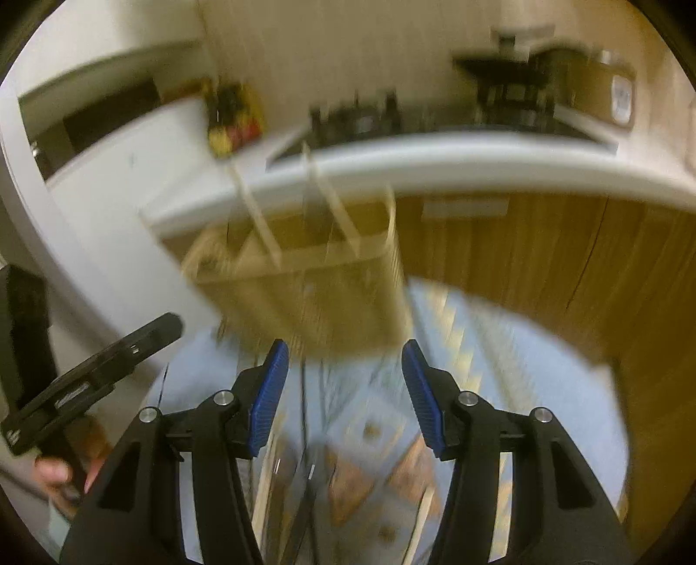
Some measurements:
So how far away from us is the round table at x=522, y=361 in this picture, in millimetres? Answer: ~218 millimetres
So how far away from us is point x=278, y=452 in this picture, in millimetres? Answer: ~224 millimetres
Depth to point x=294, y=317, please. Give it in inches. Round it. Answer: ~9 inches
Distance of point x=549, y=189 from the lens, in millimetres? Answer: ~324 millimetres
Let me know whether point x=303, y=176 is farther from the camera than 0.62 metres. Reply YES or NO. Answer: NO
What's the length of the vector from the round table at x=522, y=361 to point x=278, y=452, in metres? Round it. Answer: ~0.26 metres
